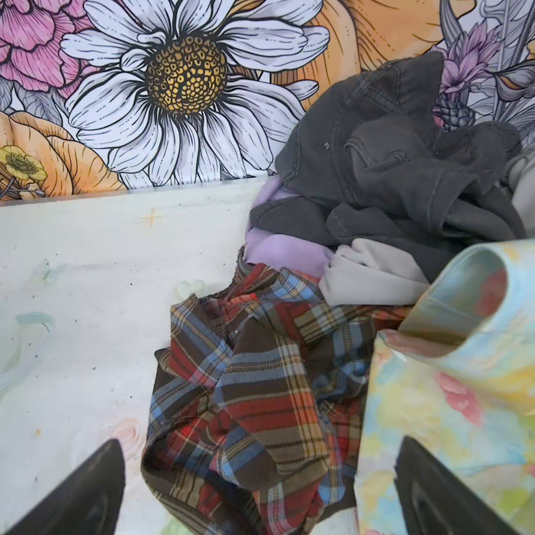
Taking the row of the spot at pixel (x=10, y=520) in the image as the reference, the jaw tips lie above it.
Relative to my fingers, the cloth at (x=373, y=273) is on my right.
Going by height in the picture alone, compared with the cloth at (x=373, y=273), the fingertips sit lower.
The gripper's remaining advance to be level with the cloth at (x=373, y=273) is 0.11 meters.
